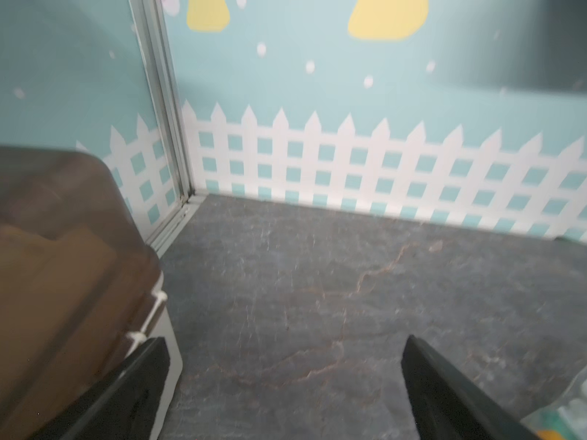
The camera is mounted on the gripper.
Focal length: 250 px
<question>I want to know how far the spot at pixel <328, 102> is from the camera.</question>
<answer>About 0.416 m</answer>
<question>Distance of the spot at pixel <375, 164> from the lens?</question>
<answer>About 0.465 m</answer>
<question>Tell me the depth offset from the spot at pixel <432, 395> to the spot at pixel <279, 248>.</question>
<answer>About 0.313 m</answer>
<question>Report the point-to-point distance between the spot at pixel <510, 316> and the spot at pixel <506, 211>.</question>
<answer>About 0.248 m</answer>
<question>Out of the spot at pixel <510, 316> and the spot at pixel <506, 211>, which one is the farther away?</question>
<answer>The spot at pixel <506, 211></answer>
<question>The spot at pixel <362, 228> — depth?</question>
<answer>About 0.445 m</answer>
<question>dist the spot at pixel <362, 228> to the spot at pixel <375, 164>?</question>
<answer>About 0.117 m</answer>
